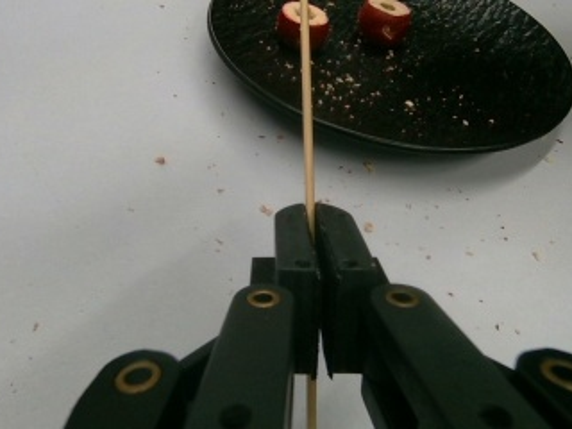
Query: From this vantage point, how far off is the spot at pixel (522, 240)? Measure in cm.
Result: 17.2 cm
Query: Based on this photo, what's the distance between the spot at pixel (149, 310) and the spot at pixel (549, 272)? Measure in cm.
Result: 16.0 cm
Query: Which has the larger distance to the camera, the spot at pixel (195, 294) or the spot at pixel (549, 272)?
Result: the spot at pixel (549, 272)
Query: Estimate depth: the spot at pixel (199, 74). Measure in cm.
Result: 21.7 cm
